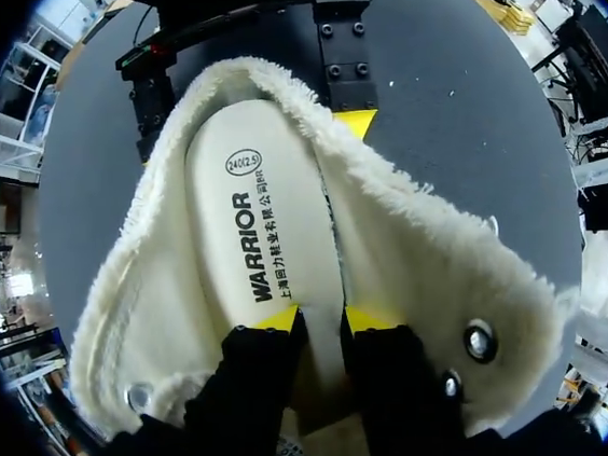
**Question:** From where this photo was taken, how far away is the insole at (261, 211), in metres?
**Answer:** 0.096 m

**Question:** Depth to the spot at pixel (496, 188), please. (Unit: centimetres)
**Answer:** 10.5 cm

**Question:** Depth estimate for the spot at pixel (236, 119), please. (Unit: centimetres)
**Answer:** 9.4 cm

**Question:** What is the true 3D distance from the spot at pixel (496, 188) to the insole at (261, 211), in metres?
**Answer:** 0.141 m

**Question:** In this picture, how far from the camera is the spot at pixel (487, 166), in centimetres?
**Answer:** 10.6 cm

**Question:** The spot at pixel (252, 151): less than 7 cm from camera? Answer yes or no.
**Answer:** no

